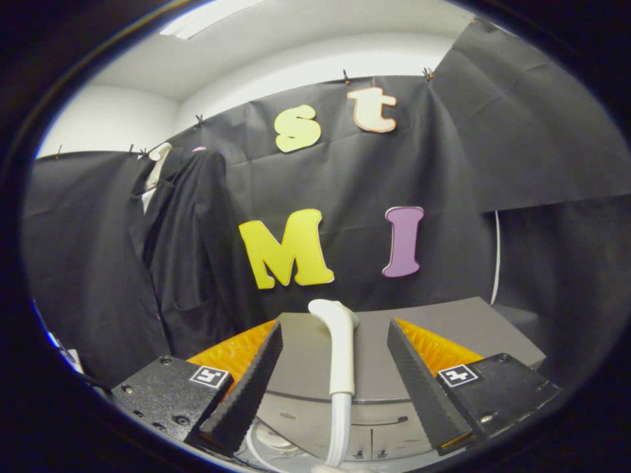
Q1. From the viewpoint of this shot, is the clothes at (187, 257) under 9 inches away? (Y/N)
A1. N.

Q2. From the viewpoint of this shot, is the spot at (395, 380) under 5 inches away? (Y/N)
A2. N.

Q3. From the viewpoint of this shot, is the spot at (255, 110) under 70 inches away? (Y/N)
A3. Y.

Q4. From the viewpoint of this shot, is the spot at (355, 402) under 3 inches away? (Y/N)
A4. N.

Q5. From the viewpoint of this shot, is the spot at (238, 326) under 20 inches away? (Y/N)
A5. Y.

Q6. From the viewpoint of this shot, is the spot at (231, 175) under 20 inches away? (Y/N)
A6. N.

